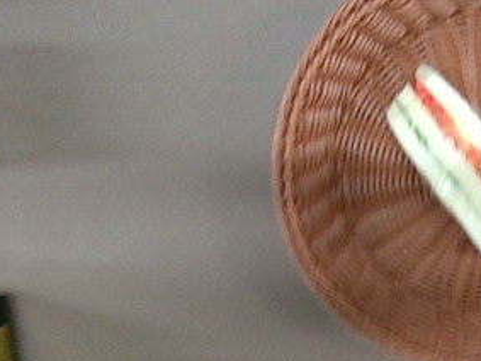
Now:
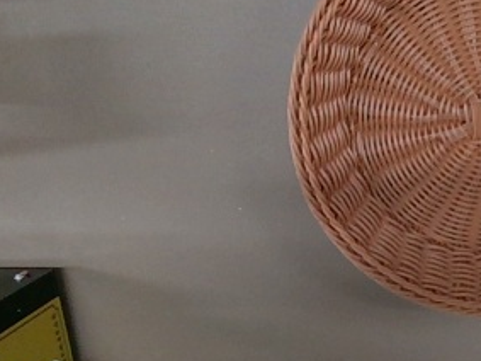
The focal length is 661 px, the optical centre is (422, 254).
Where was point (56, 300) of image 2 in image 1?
[2, 330]
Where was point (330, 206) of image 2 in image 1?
[311, 250]
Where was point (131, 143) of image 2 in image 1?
[97, 166]
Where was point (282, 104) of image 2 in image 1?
[265, 137]
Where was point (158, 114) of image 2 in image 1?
[129, 138]
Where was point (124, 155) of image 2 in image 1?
[89, 178]
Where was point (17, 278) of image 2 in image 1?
out of view
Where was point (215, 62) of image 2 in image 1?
[195, 87]
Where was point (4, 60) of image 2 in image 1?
out of view
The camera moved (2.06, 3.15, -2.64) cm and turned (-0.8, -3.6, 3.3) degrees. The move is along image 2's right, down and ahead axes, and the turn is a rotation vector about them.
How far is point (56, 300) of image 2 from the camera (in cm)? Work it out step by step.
Match in image 1: (2, 330)
Lens distortion: small
Without the rotation = (2, 330) rotated by (0.8, 3.6, -3.3) degrees = (63, 340)
Shift in y = 340 − 300 = 40 px
Pixels from centre = 340 − 254 = 86 px
Depth = (focal length × move down − pixels from centre × move ahead) / shift = (661 × 3.15 − 86 × (-2.64)) / 40 = (2082.15 − (-227.04)) / 40 = 2309.19 / 40 = 57.7 cm
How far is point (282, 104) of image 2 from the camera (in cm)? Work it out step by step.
Match in image 1: (265, 137)
Lens distortion: small
Without the rotation = (265, 137) rotated by (0.8, 3.6, -3.3) degrees = (301, 137)
Shift in y = 137 − 104 = 33 px
Pixels from centre = 137 − 254 = -117 px
Depth = (focal length × move down − pixels from centre × move ahead) / shift = (661 × 3.15 − (-117) × (-2.64)) / 33 = (2082.15 − 308.88) / 33 = 1773.27 / 33 = 53.7 cm
